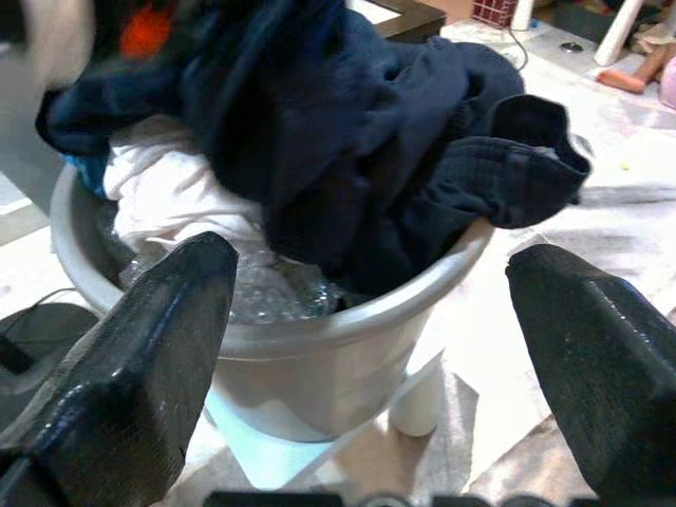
Can you tell how far the basin @ (316, 349) is from the camera? I need it in metres. Digits only.
=> 0.217
How far from the basin @ (316, 349) is the surface at (421, 161)? I need it in metres. Digits only.
=> 0.130
Length of the straight line joining the surface at (52, 221) and the surface at (432, 23)? I need it in metres. Digits only.
=> 0.840
From this vantage point, how far off is the surface at (123, 351)? I need it in metres. Digits only.
=> 0.060
Please report the distance between the lens and the surface at (428, 144). I need it in metres. Digits only.
=> 0.260
Depth of the surface at (415, 136) from the viewer? I need it in metres. Digits only.
=> 0.255
Straight-line distance, the surface at (415, 136) to the surface at (462, 155)? I need it in metres. Digits only.
=> 0.032
Depth to the surface at (462, 155), please. I need it in metres. Digits only.
=> 0.260
